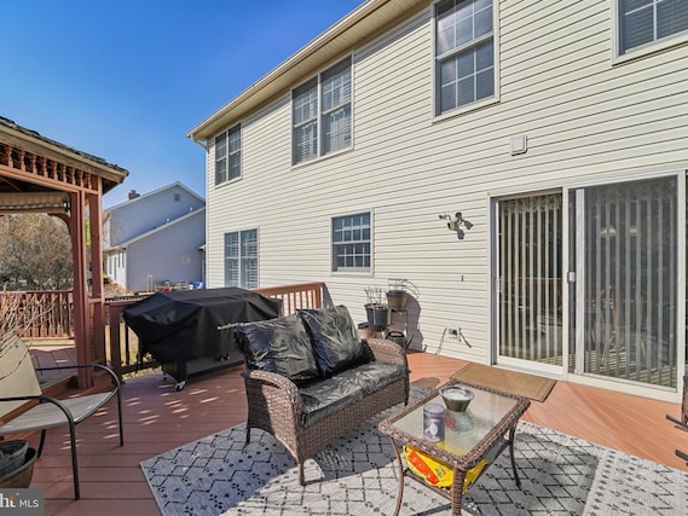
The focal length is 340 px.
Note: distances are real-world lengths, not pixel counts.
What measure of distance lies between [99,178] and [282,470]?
423cm

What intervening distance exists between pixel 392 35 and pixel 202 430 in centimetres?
637

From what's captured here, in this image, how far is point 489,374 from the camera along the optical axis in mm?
4307

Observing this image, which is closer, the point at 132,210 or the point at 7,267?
the point at 7,267

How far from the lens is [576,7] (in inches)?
155

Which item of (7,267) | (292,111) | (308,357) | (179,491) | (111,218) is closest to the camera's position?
(179,491)

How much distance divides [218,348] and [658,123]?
18.1 feet

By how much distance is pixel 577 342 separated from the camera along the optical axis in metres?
3.93

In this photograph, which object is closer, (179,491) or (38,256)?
(179,491)

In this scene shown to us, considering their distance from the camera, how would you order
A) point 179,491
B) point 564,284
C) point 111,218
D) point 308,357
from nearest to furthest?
point 179,491
point 308,357
point 564,284
point 111,218

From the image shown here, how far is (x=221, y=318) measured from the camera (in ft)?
13.7

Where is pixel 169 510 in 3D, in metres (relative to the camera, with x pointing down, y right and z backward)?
(1.52, -1.05, -2.03)

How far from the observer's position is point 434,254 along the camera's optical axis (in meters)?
5.21

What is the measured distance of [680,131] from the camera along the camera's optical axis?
132 inches

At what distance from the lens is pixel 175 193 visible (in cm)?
1967

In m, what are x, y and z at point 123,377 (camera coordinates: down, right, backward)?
(1.62, -2.98, -4.58)

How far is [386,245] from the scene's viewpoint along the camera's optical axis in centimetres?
586

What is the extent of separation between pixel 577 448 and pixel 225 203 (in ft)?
30.6

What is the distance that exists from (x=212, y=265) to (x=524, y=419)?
929cm

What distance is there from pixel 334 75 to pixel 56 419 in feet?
22.2

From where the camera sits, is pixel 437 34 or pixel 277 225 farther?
pixel 277 225

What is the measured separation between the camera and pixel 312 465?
2.50m

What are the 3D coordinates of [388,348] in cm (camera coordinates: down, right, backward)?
(92, 46, -342)
